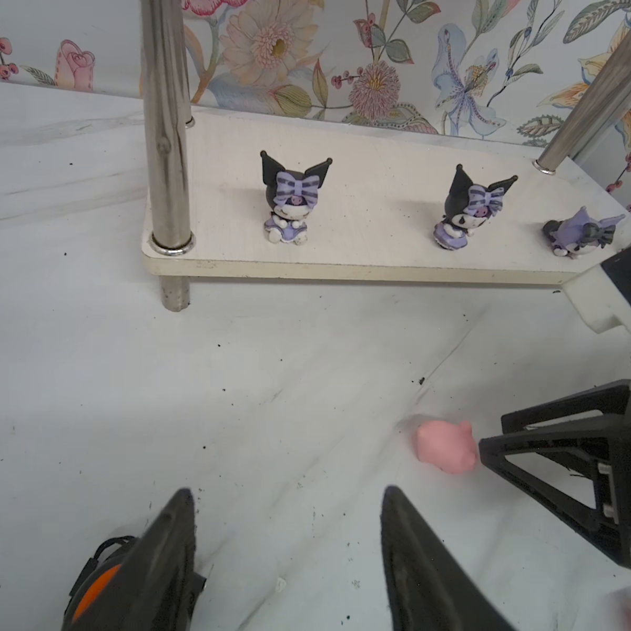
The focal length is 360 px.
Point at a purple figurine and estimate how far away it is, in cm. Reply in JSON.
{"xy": [292, 187], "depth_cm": 23.7}
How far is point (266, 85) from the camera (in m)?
0.553
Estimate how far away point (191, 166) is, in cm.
30.8
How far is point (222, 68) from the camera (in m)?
0.523
